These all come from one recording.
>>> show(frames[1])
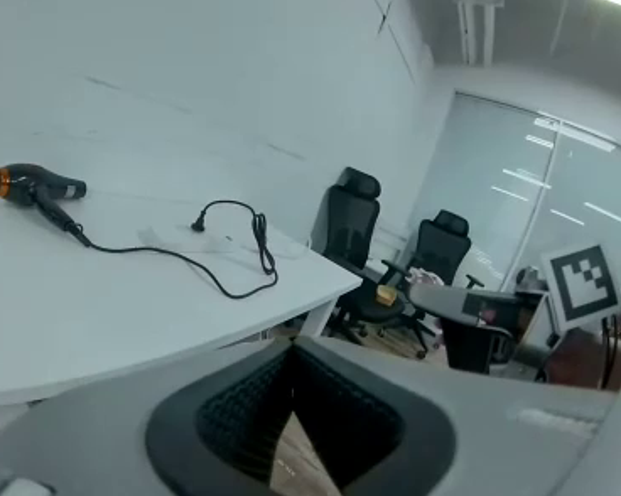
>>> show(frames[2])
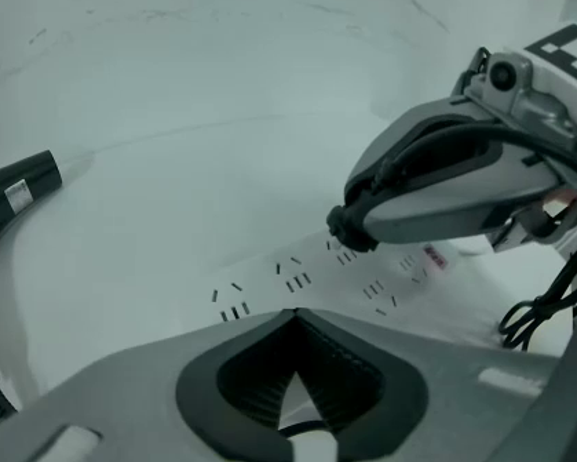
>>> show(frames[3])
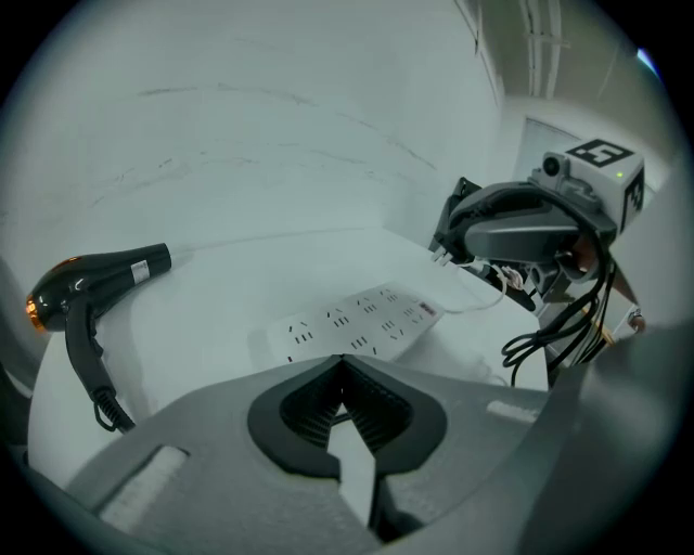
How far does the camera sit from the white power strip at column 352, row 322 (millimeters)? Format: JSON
{"estimate_mm": 165}
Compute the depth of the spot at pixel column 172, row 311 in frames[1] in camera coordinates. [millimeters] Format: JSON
{"estimate_mm": 352}
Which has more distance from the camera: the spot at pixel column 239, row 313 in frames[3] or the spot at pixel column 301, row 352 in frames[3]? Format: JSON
{"estimate": "spot at pixel column 239, row 313 in frames[3]"}
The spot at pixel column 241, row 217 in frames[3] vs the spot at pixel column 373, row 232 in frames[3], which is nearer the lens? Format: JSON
{"estimate": "spot at pixel column 241, row 217 in frames[3]"}
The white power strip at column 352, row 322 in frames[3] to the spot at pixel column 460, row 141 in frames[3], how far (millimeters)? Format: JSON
{"estimate_mm": 1173}
